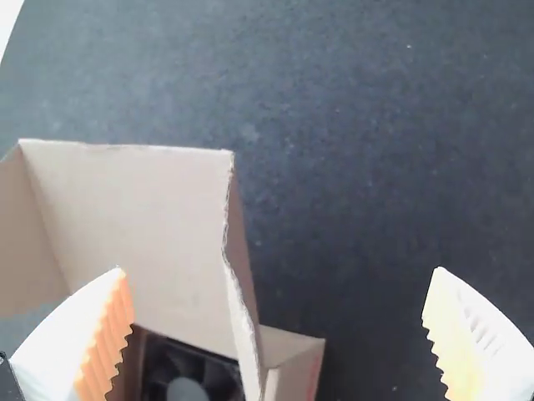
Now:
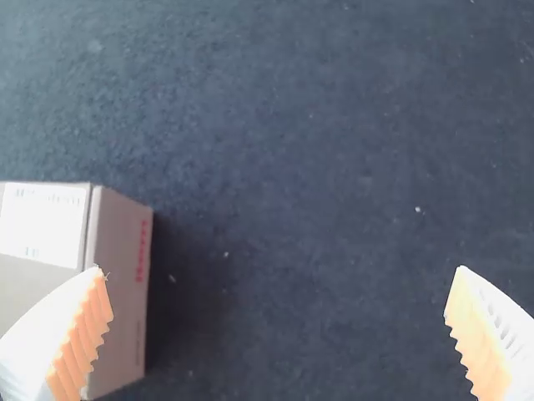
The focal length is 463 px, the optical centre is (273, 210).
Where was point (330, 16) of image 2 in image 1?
[517, 129]
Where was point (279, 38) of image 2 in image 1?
[463, 154]
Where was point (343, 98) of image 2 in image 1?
[523, 237]
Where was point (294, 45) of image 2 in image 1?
[479, 166]
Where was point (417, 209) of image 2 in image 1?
out of view
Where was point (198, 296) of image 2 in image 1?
out of view
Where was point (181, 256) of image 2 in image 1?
[349, 384]
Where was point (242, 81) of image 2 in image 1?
[424, 207]
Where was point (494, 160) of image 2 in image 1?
out of view
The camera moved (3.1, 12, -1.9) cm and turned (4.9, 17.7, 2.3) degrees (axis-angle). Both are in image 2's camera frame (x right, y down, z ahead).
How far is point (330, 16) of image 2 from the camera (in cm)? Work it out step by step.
Same point in image 1: (517, 129)
Lens distortion: too large to triangulate
Depth: about 33.9 cm
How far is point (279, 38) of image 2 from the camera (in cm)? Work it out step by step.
Same point in image 1: (463, 154)
Lens distortion: too large to triangulate
Depth: about 34.0 cm
